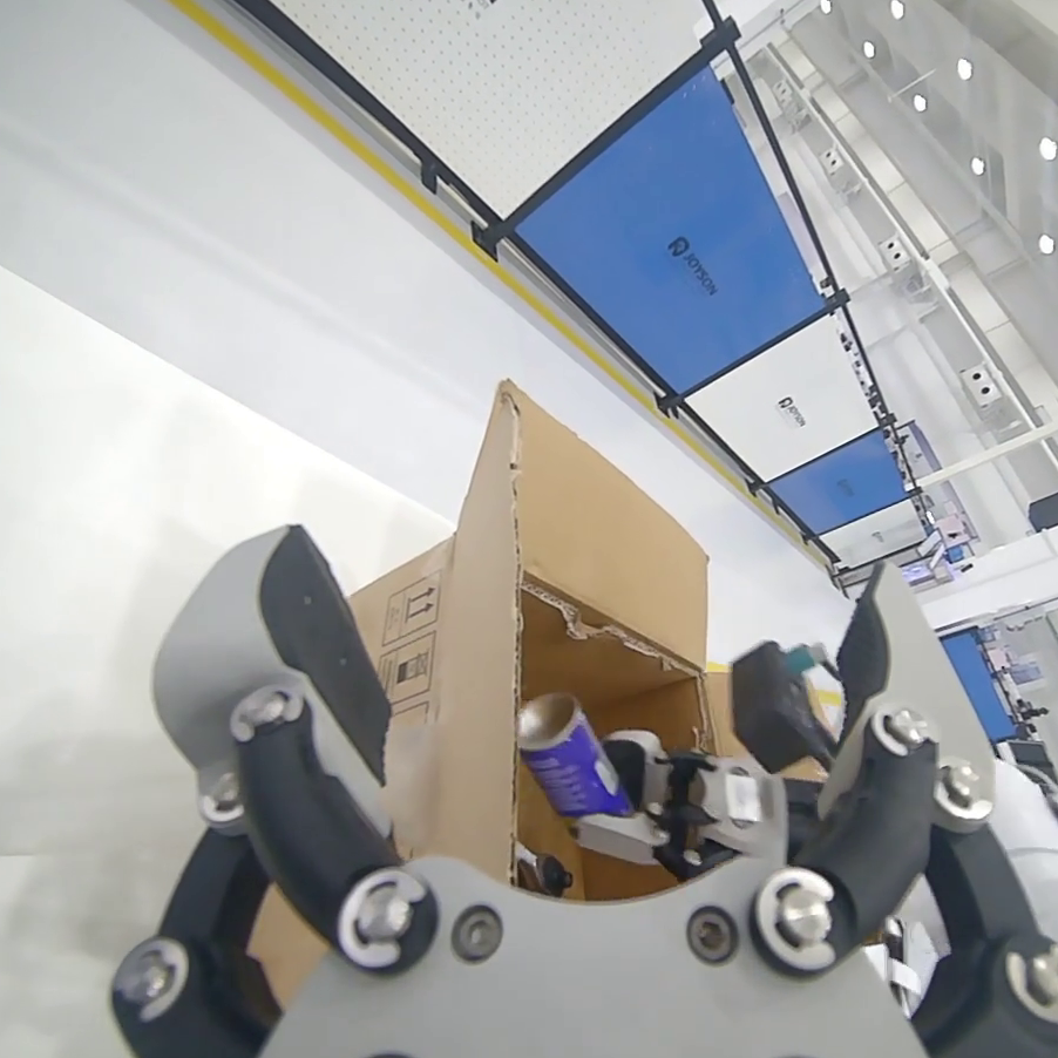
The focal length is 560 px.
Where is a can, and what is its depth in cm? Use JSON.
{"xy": [563, 760], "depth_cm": 31.8}
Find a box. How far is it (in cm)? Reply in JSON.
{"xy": [583, 576], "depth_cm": 40.9}
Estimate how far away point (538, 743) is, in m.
0.315
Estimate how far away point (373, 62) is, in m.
1.658
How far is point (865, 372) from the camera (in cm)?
338.6
